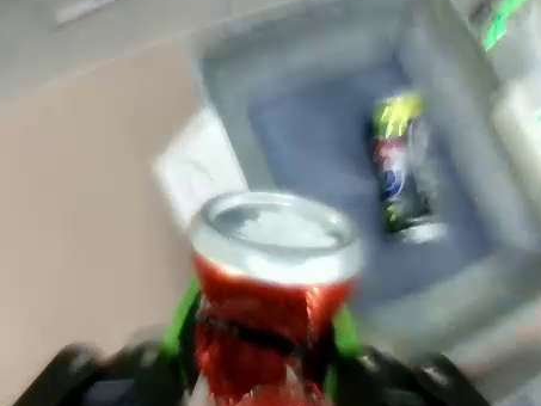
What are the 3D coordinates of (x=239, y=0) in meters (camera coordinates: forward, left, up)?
(1.286, 0.090, 0.650)

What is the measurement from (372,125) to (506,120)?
0.404ft

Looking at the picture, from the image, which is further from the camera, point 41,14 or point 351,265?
point 41,14

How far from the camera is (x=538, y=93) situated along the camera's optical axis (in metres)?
0.433

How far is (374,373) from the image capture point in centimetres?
10.1

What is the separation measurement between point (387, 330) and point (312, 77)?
22.9cm

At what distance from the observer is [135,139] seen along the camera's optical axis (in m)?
0.385

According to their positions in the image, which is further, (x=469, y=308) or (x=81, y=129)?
(x=81, y=129)

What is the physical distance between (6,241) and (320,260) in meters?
0.377

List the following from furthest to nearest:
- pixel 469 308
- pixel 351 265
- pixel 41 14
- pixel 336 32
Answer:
pixel 41 14, pixel 336 32, pixel 469 308, pixel 351 265

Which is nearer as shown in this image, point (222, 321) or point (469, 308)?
point (222, 321)

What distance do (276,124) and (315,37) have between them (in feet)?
0.284

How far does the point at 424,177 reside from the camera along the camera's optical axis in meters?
0.367

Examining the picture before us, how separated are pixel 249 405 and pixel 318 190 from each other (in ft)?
0.893

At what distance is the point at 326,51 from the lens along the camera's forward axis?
37.4cm

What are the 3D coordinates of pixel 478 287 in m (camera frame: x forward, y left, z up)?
(0.335, -0.177, -0.071)

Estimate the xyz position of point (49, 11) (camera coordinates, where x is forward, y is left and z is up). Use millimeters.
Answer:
(1278, 763, 679)

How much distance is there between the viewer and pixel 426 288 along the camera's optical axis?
34.9cm

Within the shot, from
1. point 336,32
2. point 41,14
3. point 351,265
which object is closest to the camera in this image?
point 351,265

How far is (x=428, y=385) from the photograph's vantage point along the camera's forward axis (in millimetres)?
97

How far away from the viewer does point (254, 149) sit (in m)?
0.375

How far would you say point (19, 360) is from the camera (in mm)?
353

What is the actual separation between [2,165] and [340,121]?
1.107ft
